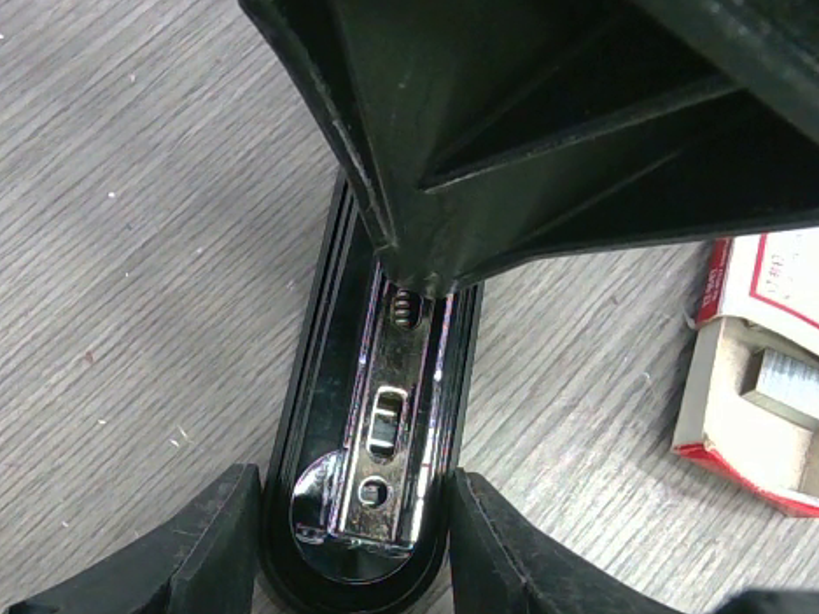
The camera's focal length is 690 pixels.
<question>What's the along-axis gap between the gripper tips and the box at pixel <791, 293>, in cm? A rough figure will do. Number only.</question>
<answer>4</answer>
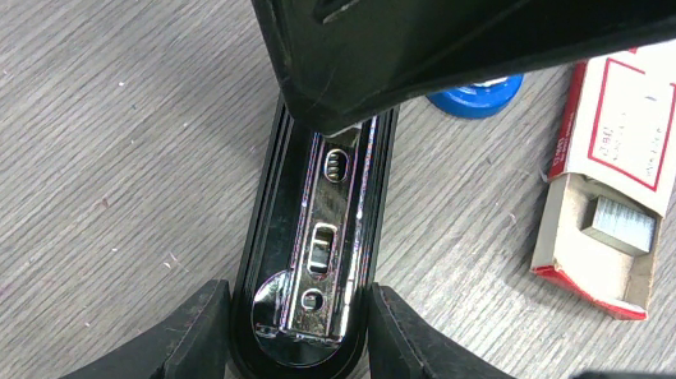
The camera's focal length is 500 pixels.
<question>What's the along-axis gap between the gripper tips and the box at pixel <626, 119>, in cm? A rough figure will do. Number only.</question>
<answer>5</answer>
